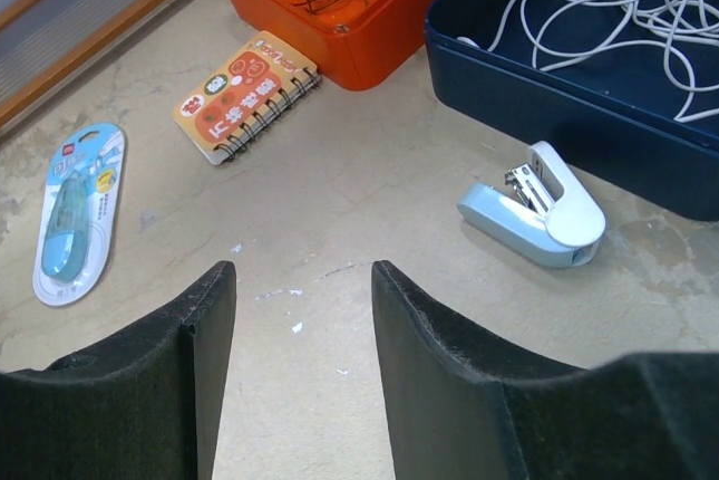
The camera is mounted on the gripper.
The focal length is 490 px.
If the small notebook were picked up and set down at the stapler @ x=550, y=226, which way would it have moved across the image: left or right?
right

Going by the image alone, is the navy tray @ x=599, y=106 on the right or the left of the orange tray @ x=359, y=39?
right

Would a 0.02 m gap between the fingers be too small for the stapler?
Yes.

If the robot picked up the small notebook and set it down at the stapler, would the object move farther from the camera or closer to the camera?
closer

Is the small notebook narrow enough for the robot's fingers, which open to 0.07 m?
No.

Using the orange tray @ x=359, y=39 as the origin, is the stapler up or down along the image's vertical axis?
down

Toward the stapler, does the navy tray @ x=599, y=106 need to move up or down in the image?
down

Seen from the camera, does the small notebook appear closer or farther than the navy tray @ x=599, y=106?
farther

